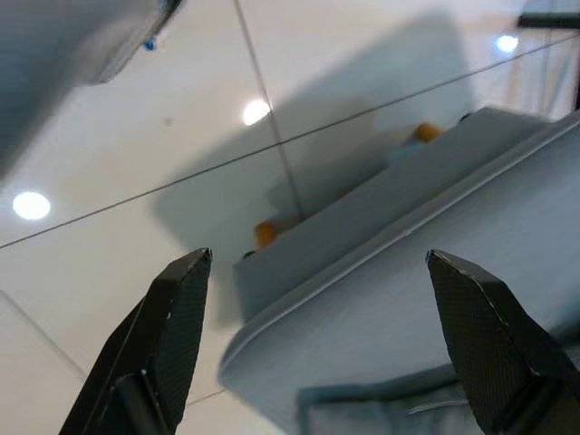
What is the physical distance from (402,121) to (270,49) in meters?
0.330

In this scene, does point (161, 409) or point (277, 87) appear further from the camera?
point (277, 87)

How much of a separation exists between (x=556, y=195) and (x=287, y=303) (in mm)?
298

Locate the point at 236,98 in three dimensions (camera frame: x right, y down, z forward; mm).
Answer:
(-92, -195, 617)

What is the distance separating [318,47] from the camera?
0.634 m

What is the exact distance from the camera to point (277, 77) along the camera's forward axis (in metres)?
0.633

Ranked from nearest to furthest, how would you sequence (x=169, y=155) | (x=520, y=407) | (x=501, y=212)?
(x=520, y=407) → (x=501, y=212) → (x=169, y=155)

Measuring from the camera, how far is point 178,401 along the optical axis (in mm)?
82

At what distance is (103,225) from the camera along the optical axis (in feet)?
2.166

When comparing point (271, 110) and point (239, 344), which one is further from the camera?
point (271, 110)

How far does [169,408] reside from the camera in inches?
3.05

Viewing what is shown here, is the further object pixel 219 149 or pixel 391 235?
pixel 219 149

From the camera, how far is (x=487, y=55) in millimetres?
803

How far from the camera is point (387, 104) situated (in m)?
0.753

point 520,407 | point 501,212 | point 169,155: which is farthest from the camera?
point 169,155

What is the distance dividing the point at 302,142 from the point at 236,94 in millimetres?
160

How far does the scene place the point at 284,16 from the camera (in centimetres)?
59.3

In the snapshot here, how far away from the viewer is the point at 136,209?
0.663 metres

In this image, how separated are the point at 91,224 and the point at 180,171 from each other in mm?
186

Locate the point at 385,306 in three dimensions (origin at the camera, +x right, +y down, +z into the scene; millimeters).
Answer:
(100, 98, 388)

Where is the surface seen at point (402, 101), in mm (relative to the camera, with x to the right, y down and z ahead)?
(233, -234, 763)

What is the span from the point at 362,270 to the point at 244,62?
0.402m

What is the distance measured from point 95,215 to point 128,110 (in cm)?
20.1
